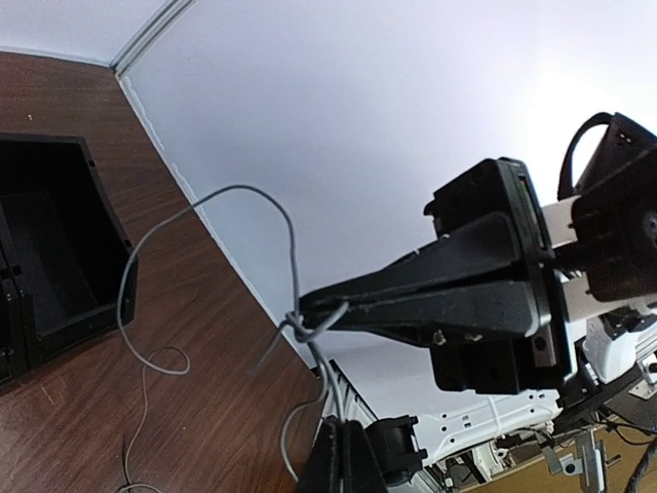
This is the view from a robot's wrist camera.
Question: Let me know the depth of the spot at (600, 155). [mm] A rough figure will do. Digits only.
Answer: 146

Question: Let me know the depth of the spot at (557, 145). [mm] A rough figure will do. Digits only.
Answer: 452

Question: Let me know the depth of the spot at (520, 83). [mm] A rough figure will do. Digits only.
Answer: 436

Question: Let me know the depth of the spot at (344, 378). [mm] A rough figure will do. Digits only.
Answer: 641

